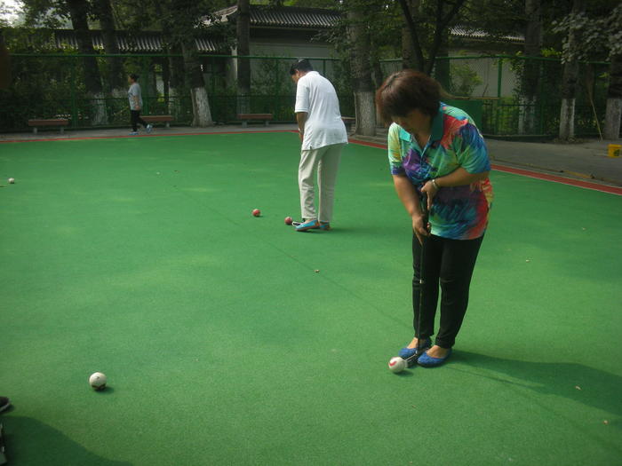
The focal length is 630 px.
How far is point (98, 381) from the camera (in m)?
2.77
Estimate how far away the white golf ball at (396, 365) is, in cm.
295.8
